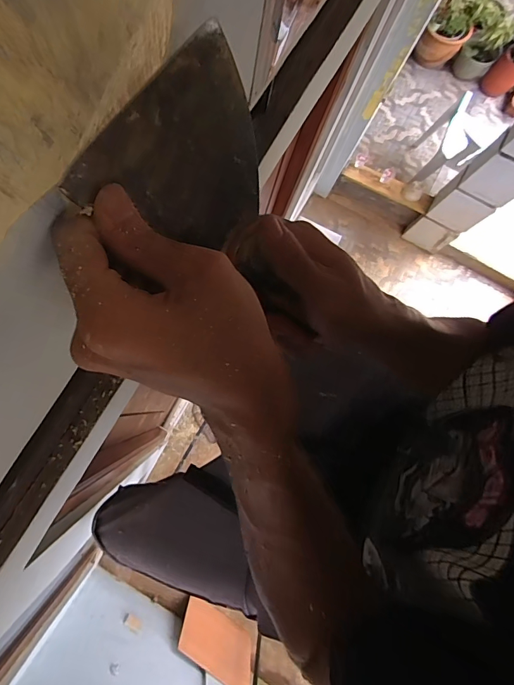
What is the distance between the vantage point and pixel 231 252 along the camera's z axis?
216 mm

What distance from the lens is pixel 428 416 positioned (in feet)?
1.333

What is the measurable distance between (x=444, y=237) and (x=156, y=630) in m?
2.701

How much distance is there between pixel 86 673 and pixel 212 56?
2.037 meters

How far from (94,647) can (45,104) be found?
2135 millimetres

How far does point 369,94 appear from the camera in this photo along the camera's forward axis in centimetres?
183.7

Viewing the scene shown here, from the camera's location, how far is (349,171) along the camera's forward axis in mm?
2504

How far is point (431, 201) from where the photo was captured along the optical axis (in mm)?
2552

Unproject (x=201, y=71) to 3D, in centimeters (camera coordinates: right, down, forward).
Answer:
(-2.4, -11.9, 16.2)

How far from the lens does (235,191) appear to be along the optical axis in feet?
0.671

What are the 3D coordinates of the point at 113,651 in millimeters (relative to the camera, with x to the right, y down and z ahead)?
(-599, 1251, 1748)

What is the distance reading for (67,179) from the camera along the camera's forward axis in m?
0.146

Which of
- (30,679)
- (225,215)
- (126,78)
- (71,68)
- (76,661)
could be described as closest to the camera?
(71,68)

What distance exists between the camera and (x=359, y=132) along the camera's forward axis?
7.369ft

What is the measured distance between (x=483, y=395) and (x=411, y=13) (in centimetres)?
179.6

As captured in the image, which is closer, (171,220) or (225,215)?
(171,220)

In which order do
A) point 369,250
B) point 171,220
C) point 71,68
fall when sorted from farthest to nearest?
point 369,250 > point 171,220 > point 71,68

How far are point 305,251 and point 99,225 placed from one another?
0.401ft

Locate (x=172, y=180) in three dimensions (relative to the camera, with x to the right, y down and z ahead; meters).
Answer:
(-0.040, -0.077, 0.179)

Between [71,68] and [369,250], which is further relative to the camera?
[369,250]

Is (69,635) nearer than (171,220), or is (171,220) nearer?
(171,220)

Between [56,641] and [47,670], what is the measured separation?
0.148 meters

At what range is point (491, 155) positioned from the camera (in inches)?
75.09
